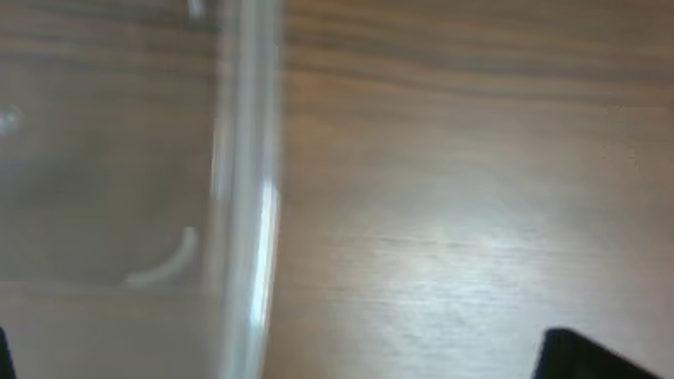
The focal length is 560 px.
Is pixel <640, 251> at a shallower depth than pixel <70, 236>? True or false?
false
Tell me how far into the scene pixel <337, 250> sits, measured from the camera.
approx. 25.5cm
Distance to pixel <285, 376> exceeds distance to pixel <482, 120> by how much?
approx. 4.2cm
